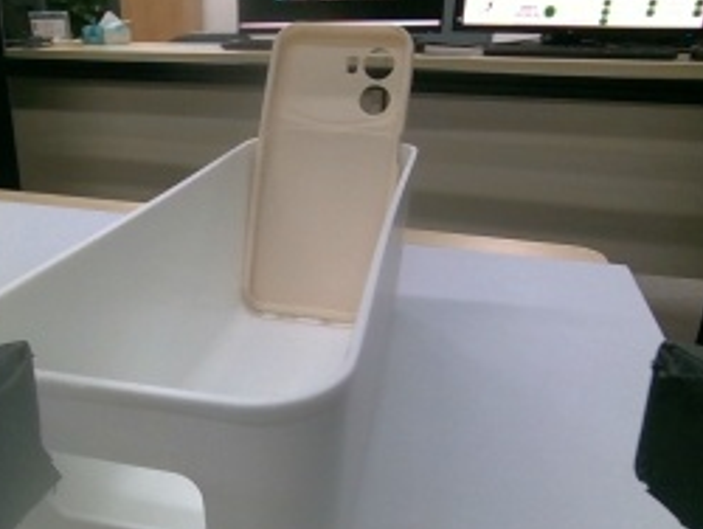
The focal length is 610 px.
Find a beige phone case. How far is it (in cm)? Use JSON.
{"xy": [338, 74], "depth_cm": 35.5}
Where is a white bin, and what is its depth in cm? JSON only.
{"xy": [198, 412], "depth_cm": 12.0}
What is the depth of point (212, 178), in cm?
29.4
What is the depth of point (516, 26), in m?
1.59
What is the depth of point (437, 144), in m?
1.50
